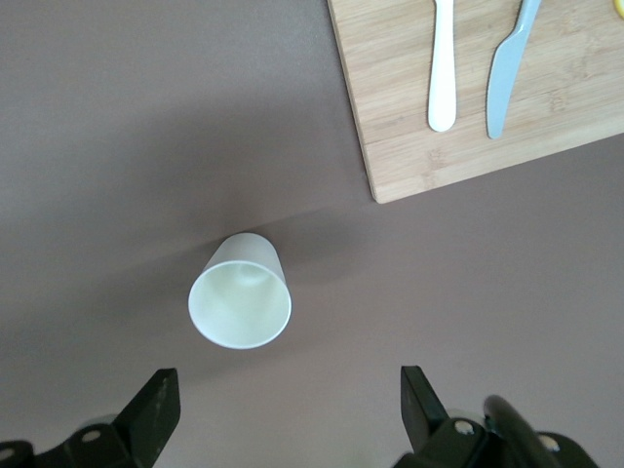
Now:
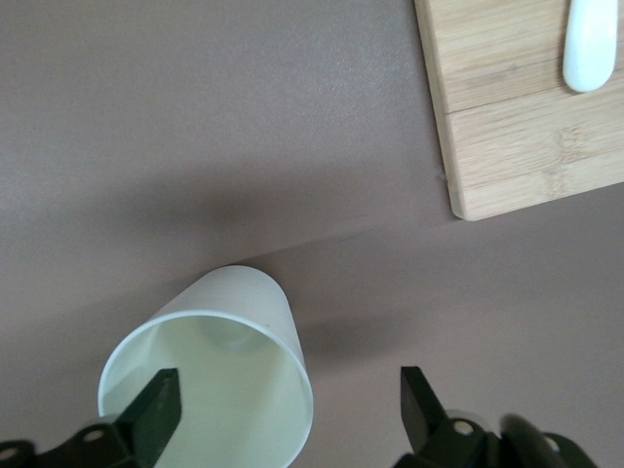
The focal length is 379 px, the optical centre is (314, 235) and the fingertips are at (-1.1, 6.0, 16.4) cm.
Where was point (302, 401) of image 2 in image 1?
[286, 302]
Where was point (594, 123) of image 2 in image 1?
[449, 147]
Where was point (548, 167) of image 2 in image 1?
[424, 172]
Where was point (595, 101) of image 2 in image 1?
[449, 135]
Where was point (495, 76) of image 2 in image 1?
[391, 122]
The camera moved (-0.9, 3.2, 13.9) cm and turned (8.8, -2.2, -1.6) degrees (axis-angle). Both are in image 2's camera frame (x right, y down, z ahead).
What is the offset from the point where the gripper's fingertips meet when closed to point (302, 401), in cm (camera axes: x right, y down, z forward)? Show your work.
Same point in image 1: (286, 302)
Lens distortion: small
Corrected for the turn = (286, 302) rotated by (-8.8, 2.2, 1.6) degrees = (297, 363)
Shift in y = 363 - 401 = -38 px
Pixels from centre = 363 - 235 = 128 px
Depth = (focal length · move down - pixels from centre · move ahead) / shift = (379 · 3.2 - 128 · 13.9) / (-38) = (1212.8 - 1779.2) / (-38) = -566.4 / (-38) = 14.9 cm
Right of the camera = (x - centre x) · depth / focal length = (302 - 314) · 14.9 / 379 = -0.5 cm
Down from the camera = (y - centre y) · depth / focal length = (401 - 235) · 14.9 / 379 = 6.5 cm
From the fingertips = (right, down, depth) - fingertips = (-0.5, 6.5, 14.9) - (-1.1, 6.0, 16.4) = (0.6, 0.5, -1.5) cm
Between the fingers? yes
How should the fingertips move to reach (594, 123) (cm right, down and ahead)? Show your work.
Same point in image 1: (449, 147)
Lens distortion: small
Corrected for the turn = (449, 147) rotated by (-8.8, 2.2, 1.6) degrees = (464, 210)
Shift in x = 464 - 594 = -130 px
Pixels from centre = 464 - 314 = 150 px
Depth = (focal length · move right - pixels from centre · move ahead) / shift = (379 · (-0.9) - 150 · 13.9) / (-130) = (-341.1 - 2085) / (-130) = -2426.1 / (-130) = 18.7 cm
Right of the camera ≈ 14.1 cm
Down from the camera ≈ -5.6 cm
From the fingertips = (right, down, depth) - fingertips = (14.1, -5.6, 18.7) - (-1.1, 6.0, 16.4) = (15.2, -11.6, 2.3) cm
Between the fingers? no
